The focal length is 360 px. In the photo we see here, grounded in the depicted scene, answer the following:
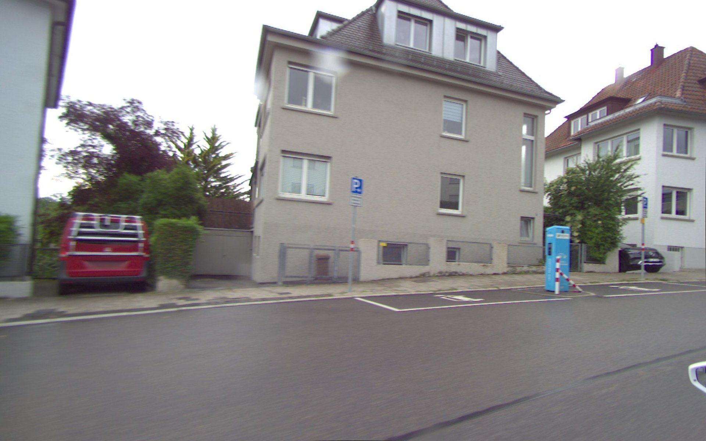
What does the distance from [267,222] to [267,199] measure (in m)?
0.74

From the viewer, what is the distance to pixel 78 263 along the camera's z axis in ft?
27.3

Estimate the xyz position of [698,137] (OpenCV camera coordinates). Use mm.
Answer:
(17436, -4212, 18428)

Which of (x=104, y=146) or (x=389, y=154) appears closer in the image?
(x=389, y=154)

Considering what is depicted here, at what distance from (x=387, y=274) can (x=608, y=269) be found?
406 inches

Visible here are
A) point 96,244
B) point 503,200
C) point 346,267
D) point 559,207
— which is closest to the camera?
point 96,244

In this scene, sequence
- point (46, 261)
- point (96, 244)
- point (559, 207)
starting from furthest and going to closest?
point (46, 261)
point (559, 207)
point (96, 244)

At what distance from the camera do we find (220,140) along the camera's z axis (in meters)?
29.6

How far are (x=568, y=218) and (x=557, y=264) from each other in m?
7.53

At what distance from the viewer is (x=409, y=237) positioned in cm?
1395

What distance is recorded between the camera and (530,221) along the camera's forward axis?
16.1 meters

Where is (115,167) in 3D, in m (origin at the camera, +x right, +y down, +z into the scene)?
(-11.10, -2.47, 16.75)

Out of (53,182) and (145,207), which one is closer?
(145,207)

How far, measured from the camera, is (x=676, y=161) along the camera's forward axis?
18.2 m

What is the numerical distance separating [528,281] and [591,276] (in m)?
3.05

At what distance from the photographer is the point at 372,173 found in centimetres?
1346

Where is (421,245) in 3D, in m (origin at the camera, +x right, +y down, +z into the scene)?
(2.55, 0.82, 13.99)

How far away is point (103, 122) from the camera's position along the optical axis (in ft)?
52.0

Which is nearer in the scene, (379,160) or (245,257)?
(379,160)

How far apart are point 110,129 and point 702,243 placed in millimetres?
29985

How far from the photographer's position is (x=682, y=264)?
17.8m

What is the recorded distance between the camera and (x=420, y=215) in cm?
1411

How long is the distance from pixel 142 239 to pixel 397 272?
771cm
